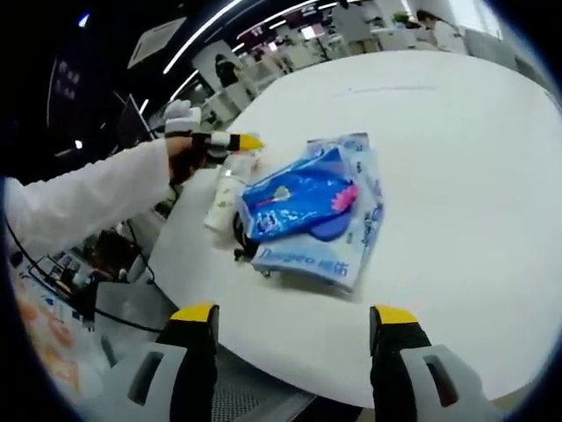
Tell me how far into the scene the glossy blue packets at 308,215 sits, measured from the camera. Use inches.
7.8 inches from the camera.
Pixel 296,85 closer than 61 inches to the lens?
yep
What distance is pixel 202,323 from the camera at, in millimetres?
It's 81 millimetres away.
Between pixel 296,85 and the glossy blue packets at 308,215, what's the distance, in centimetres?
approx 70.2 centimetres
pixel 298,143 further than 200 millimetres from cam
yep
